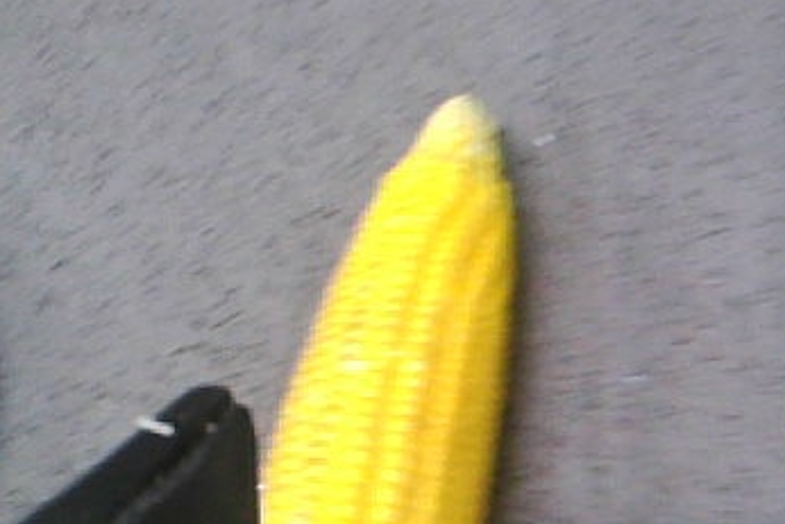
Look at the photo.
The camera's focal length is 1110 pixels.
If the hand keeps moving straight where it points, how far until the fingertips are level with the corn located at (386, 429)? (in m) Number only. 0.112
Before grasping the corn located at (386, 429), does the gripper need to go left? Yes
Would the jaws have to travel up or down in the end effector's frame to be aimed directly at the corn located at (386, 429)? down
